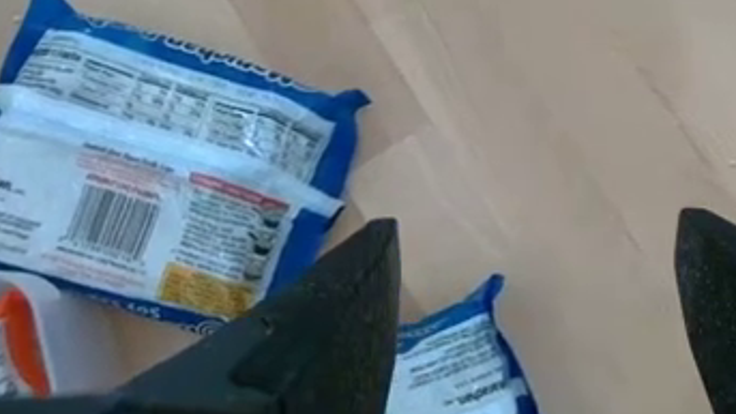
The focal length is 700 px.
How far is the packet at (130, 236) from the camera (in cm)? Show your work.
Actual size ≈ 6.7 cm
Edges: (115, 303), (156, 128)
Size in pixels = √((156 - 115)² + (303 - 128)²) = 180 px
Depth = focal length × actual size / size in pixels = 700 × 6.7 / 180 = 26.1 cm
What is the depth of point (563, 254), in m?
0.305
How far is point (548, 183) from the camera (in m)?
0.311
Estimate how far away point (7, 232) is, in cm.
25.6
